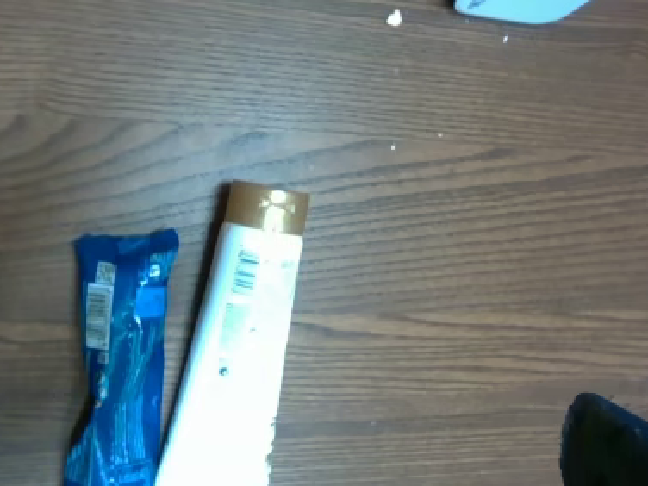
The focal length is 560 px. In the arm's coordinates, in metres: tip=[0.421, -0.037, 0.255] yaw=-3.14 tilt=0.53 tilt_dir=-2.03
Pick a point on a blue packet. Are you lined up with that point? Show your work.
Blue packet: at (124, 264)
Going straight down, the gripper lands at: (159, 288)
Error right in the picture ≈ -0.020 m
Error up in the picture ≈ 0.013 m
Picture right, in the arm's axes = (cos(yaw), sin(yaw)) = (cos(-3.14), sin(-3.14)) = (-1.000, -0.002)
Picture up, in the arm's axes = (-sin(yaw), cos(yaw)) = (0.002, -1.000)
Move = error right · picture right + error up · picture up = -0.020 · (-1.000, -0.002) + 0.013 · (0.002, -1.000) = (0.020, -0.013) m
Target = tip + move = (0.421, -0.037) + (0.020, -0.013) = (0.441, -0.050) m
Distance to move = √(0.020² + (-0.013)²) = 0.024 m
Lined up (within 0.02 m)? 0.024 ≥ 0.02, so no
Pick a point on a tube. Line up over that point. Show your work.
Tube: at (212, 474)
Going straight down, the gripper lands at: (159, 288)
Error right in the picture ≈ 0.035 m
Error up in the picture ≈ -0.117 m
Picture right, in the arm's axes = (cos(yaw), sin(yaw)) = (cos(-3.14), sin(-3.14)) = (-1.000, -0.002)
Picture up, in the arm's axes = (-sin(yaw), cos(yaw)) = (0.002, -1.000)
Move = error right · picture right + error up · picture up = 0.035 · (-1.000, -0.002) + (-0.117) · (0.002, -1.000) = (-0.035, 0.117) m
Target = tip + move = (0.421, -0.037) + (-0.035, 0.117) = (0.386, 0.080) m
Distance to move = √((-0.035)² + 0.117²) = 0.122 m
Lined up before moving (within 0.02 m)? 0.122 ≥ 0.02, so no
